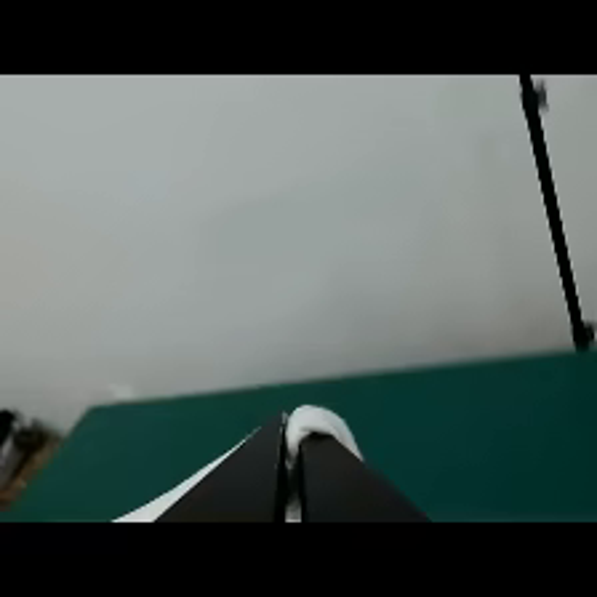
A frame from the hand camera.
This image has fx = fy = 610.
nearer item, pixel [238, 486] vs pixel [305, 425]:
pixel [238, 486]
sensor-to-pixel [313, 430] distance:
15.0 cm
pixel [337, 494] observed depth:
11.5 cm
